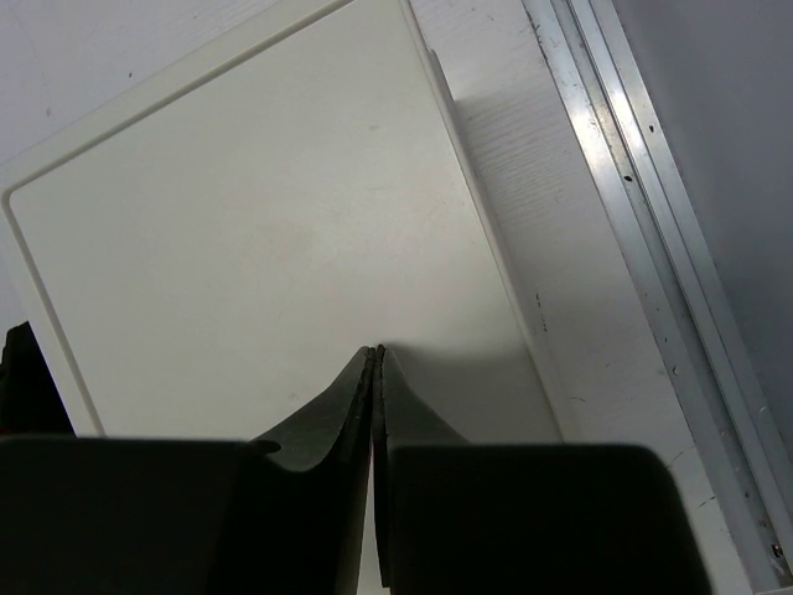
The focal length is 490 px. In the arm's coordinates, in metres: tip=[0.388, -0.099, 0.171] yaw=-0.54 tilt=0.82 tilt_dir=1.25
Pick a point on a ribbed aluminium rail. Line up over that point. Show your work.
Ribbed aluminium rail: pixel (644, 186)
Going straight down, the gripper lands at: (377, 358)
Error right in the picture ≈ 0.115 m
Error up in the picture ≈ 0.074 m
Picture right, in the arm's axes = (cos(yaw), sin(yaw)) = (cos(-0.54), sin(-0.54)) = (0.858, -0.514)
Picture up, in the arm's axes = (-sin(yaw), cos(yaw)) = (0.514, 0.858)
Move = error right × picture right + error up × picture up = 0.115 × (0.858, -0.514) + 0.074 × (0.514, 0.858) = (0.137, 0.004) m
Target = tip + move = (0.388, -0.099) + (0.137, 0.004) = (0.525, -0.095) m
Length of the move = √(0.137² + 0.004²) = 0.137 m
Already lined up (within 0.02 m)? 0.137 ≥ 0.02, so no
